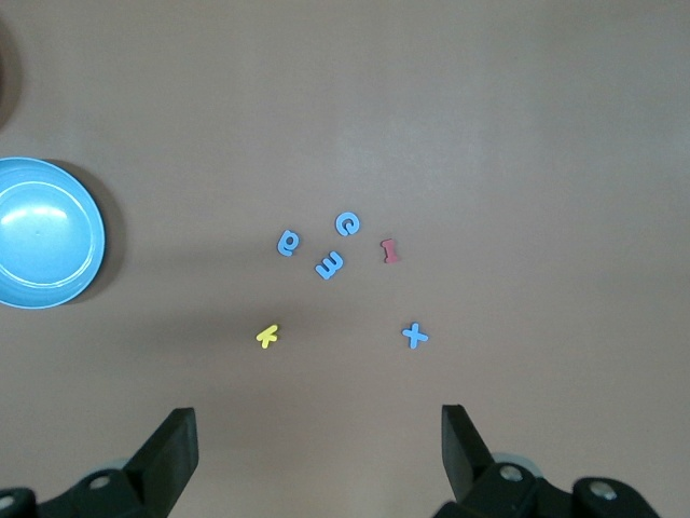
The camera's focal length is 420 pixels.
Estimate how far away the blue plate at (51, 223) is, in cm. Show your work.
True span: about 18.7 cm
Edges: (52, 164), (52, 305)
Span in the image = 305 - 164 = 141 px
Distance from the camera = focal length * true span / span in the image = 420 * 18.7 / 141 = 55.7 cm
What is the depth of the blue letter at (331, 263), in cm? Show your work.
True span: about 3.7 cm
Edges: (320, 275), (339, 256)
Span in the image = sqrt((339 - 320)^2 + (275 - 256)^2) = 27 px
Distance from the camera = focal length * true span / span in the image = 420 * 3.7 / 27 = 57.6 cm
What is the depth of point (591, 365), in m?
0.617
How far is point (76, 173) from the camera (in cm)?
55.2
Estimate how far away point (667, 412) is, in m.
0.633
